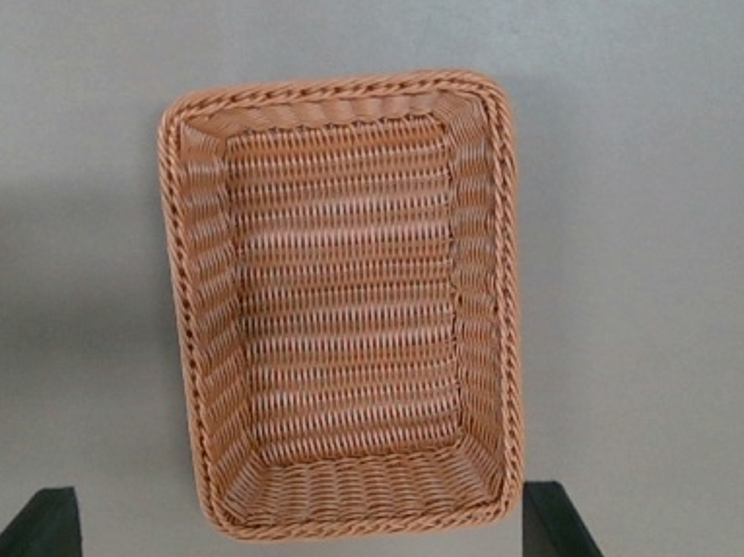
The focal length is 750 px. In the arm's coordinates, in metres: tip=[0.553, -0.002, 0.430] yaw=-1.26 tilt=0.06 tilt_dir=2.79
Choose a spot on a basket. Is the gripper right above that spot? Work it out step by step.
Basket: at (340, 212)
Where the gripper would land: (354, 210)
Error right in the picture ≈ -0.010 m
Error up in the picture ≈ -0.002 m
Picture right, in the arm's axes = (cos(yaw), sin(yaw)) = (cos(-1.26), sin(-1.26)) = (0.306, -0.952)
Picture up, in the arm's axes = (-sin(yaw), cos(yaw)) = (0.952, 0.306)
Move = error right · picture right + error up · picture up = -0.010 · (0.306, -0.952) + (-0.002) · (0.952, 0.306) = (-0.005, 0.009) m
Target = tip + move = (0.553, -0.002) + (-0.005, 0.009) = (0.548, 0.007) m
Length of the move = √((-0.005)² + 0.009²) = 0.010 m
Lined up (within 0.02 m)? 0.010 < 0.02, so yes
